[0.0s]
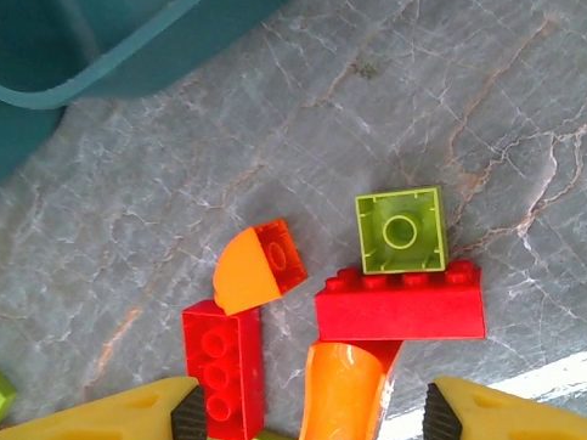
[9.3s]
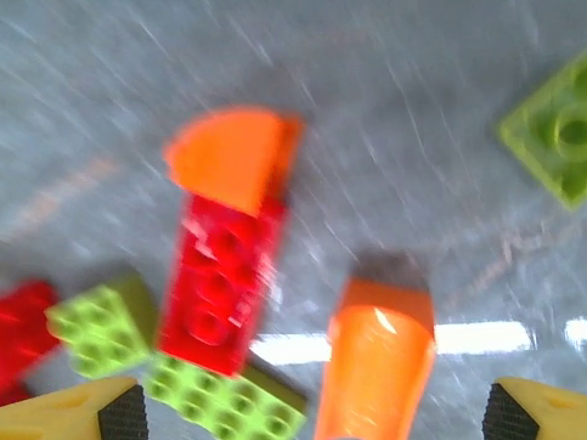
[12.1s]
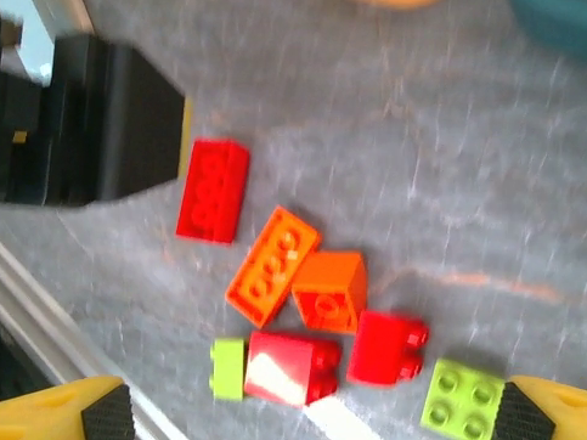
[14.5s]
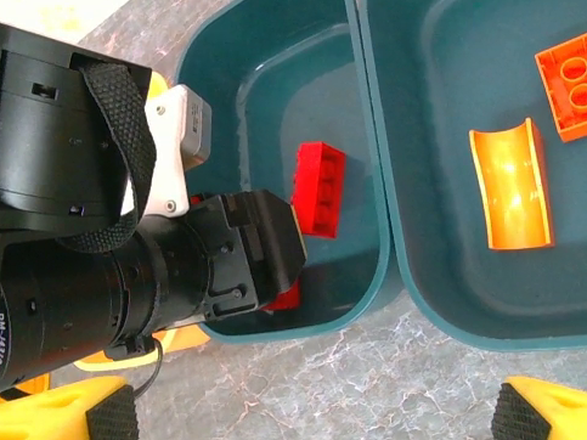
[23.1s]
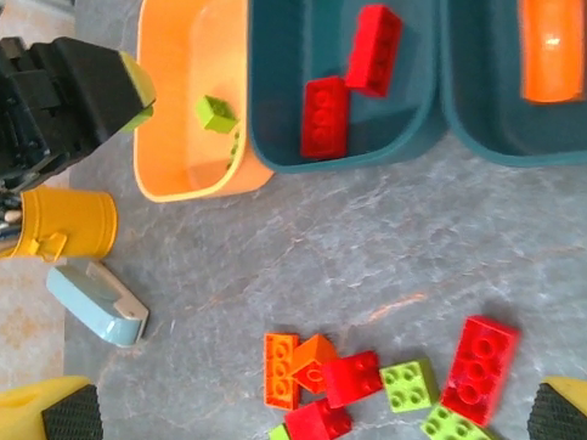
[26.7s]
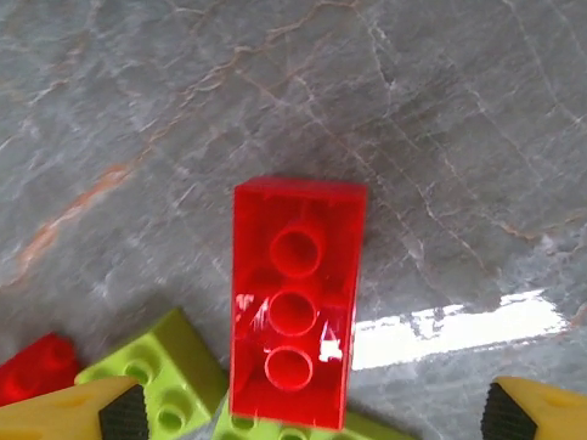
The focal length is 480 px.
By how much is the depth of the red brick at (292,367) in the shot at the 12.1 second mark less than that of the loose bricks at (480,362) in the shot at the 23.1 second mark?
6 cm
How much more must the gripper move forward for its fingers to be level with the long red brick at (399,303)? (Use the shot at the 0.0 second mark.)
8 cm
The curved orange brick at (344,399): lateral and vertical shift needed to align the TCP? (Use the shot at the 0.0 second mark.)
right by 1 cm, down by 8 cm
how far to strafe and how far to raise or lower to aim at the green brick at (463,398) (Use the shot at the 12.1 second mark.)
right by 7 cm, down by 10 cm
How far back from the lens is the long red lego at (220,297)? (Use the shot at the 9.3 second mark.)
17 cm
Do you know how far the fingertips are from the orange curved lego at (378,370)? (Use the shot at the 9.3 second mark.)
7 cm
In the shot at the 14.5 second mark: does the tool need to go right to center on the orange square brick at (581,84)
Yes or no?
yes
